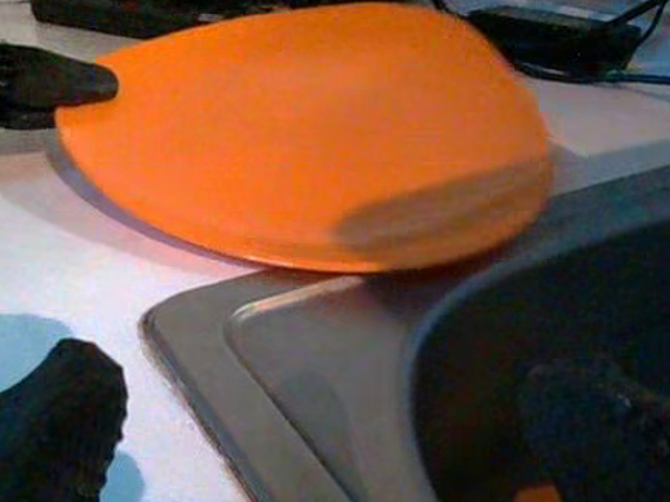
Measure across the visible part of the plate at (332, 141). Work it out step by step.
Physical size ≈ 23.5 cm
Endpoints: (75, 167), (542, 120)
Size in the image = √((542 - 75)² + (167 - 120)²) = 469 px
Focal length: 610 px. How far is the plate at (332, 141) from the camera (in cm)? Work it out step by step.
Distance from the camera = focal length · physical size / size in the image = 610 · 23.5 / 469 = 30.6 cm
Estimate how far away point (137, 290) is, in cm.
23.7
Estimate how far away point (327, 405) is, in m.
0.184
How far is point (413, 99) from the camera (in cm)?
32.9
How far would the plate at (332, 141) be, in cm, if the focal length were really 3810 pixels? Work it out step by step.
Distance from the camera = focal length · physical size / size in the image = 3810 · 23.5 / 469 = 190.9 cm
